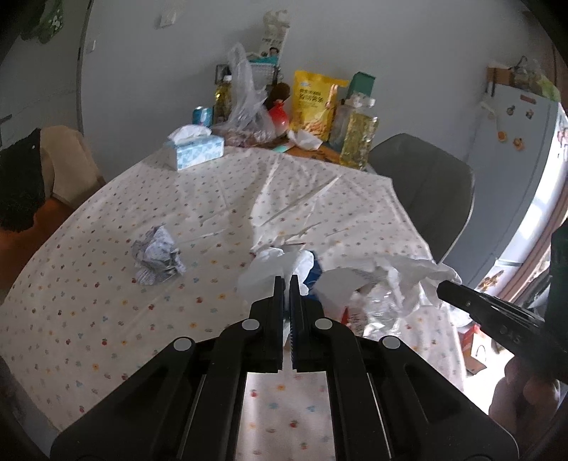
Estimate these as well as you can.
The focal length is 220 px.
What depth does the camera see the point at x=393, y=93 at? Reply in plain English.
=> Seen from the camera, the point at x=393, y=93 lies at a depth of 31.8 in.
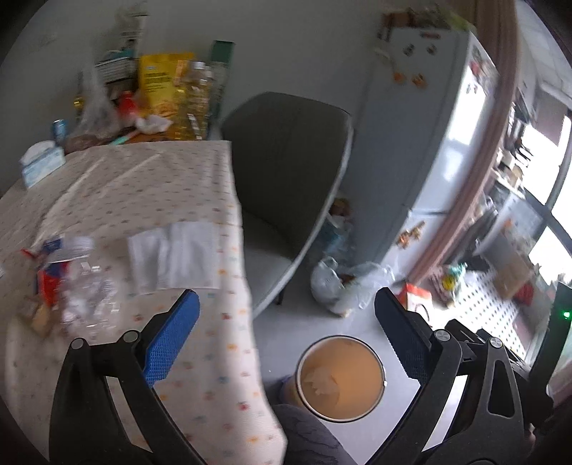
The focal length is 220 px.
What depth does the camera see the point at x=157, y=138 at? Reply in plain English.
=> Seen from the camera, the point at x=157, y=138 lies at a depth of 21.2 in.
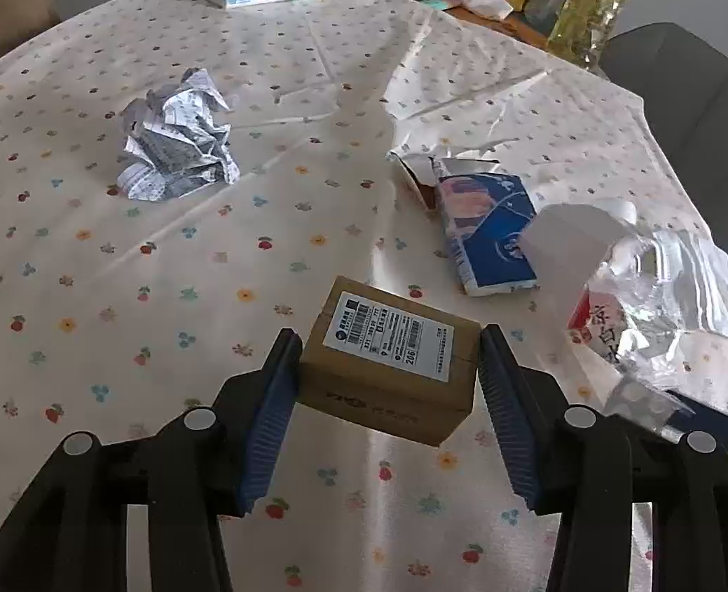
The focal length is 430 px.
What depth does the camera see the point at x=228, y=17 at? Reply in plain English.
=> Seen from the camera, the point at x=228, y=17 lies at a depth of 14.1 in.
